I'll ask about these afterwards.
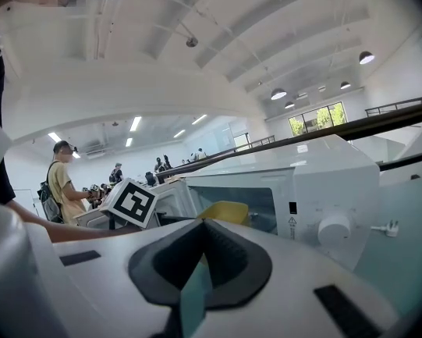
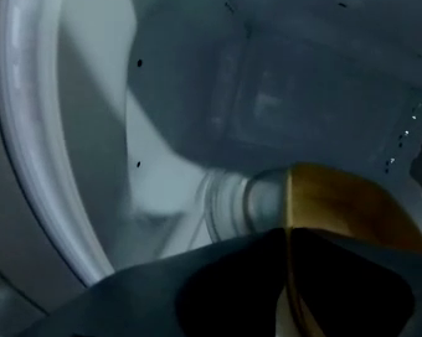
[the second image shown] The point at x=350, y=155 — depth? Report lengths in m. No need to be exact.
0.3 meters.
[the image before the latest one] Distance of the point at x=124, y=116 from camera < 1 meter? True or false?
False.
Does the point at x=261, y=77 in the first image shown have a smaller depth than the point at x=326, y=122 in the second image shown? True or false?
False.
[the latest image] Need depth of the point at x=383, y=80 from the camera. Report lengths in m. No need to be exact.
0.2 meters.
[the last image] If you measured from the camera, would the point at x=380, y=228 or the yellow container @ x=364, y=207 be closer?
The point at x=380, y=228.
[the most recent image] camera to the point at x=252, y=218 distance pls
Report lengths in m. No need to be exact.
0.2 meters.
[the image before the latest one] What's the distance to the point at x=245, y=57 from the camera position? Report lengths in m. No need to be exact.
2.9 meters.
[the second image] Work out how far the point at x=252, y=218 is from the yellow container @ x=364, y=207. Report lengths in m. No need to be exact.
0.1 meters.
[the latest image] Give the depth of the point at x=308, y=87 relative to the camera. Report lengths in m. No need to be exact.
0.2 meters.
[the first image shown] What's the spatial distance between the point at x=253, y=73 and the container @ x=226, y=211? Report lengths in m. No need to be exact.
5.2 meters.
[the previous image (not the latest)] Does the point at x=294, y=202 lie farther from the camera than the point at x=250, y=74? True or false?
False.
